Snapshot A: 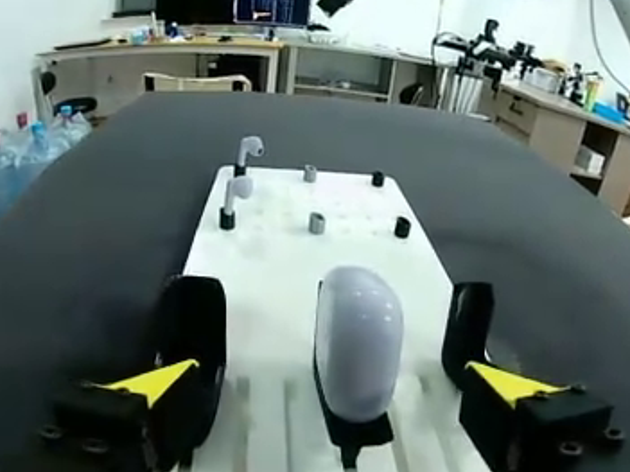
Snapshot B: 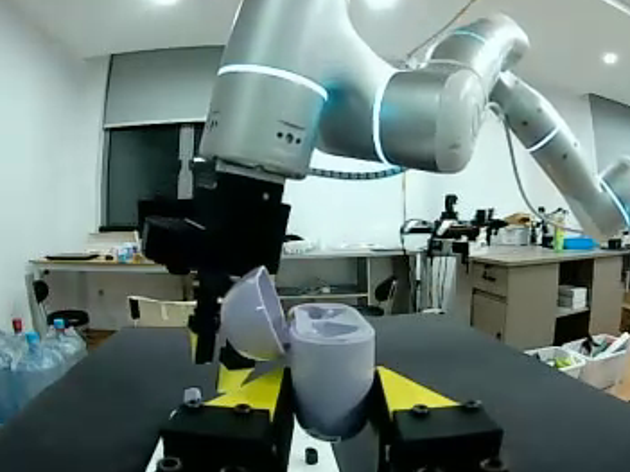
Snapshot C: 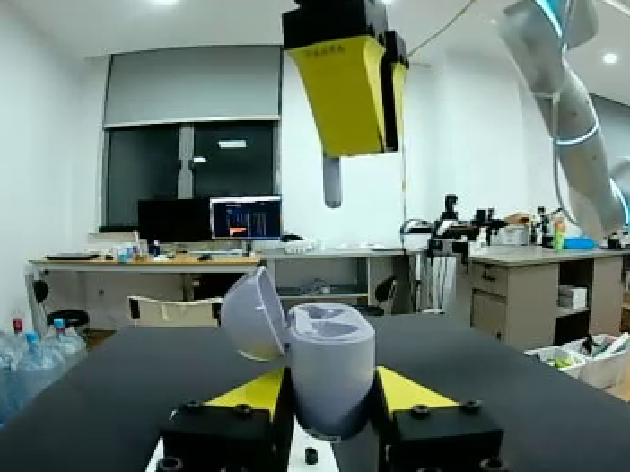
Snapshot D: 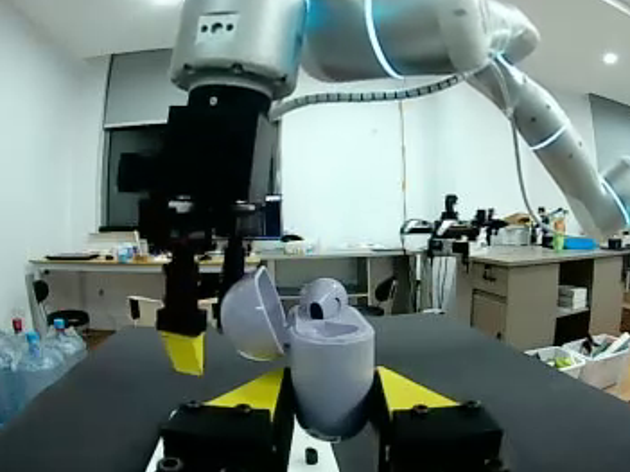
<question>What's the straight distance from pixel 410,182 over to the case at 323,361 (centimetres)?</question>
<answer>About 314.2 cm</answer>
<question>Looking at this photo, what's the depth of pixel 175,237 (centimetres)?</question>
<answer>About 21.5 cm</answer>
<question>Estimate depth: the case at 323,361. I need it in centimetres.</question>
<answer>About 10.4 cm</answer>
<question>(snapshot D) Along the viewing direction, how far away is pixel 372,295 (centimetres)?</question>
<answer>About 276.4 cm</answer>
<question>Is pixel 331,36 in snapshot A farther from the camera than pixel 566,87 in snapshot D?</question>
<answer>No</answer>
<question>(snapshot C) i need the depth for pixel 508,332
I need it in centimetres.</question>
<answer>About 175.0 cm</answer>
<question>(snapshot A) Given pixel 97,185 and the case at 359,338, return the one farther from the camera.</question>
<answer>Pixel 97,185</answer>
